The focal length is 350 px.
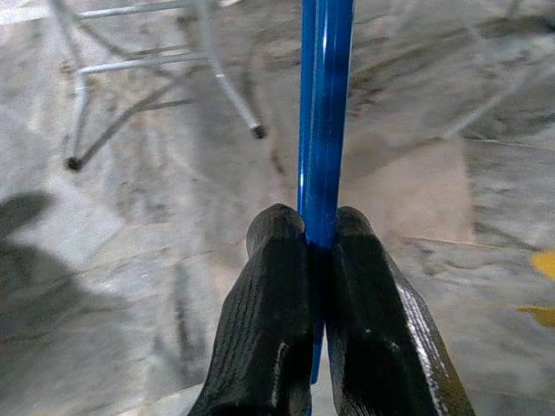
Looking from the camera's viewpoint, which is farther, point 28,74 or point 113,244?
point 28,74

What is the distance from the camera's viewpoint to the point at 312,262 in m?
0.076

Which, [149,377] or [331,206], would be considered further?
[149,377]

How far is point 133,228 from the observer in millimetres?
849

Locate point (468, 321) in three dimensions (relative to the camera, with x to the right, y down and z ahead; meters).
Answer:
(0.435, 0.268, 0.791)

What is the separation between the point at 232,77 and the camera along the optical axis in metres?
1.037

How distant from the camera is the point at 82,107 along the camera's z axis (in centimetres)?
89.0

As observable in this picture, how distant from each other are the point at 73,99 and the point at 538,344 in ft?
4.415

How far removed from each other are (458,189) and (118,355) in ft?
2.962

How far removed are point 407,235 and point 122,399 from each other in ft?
2.388

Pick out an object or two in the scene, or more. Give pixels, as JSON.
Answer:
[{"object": "blue hanger", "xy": [322, 112]}]

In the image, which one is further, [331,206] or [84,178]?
[84,178]

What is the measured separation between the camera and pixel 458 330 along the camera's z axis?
78.3cm

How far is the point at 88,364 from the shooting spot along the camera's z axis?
76.0cm

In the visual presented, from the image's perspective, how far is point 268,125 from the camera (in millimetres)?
964

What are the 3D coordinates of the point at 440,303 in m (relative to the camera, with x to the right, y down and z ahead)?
(0.374, 0.229, 0.800)

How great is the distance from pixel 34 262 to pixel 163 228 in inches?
12.42

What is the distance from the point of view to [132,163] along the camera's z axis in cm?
91.7
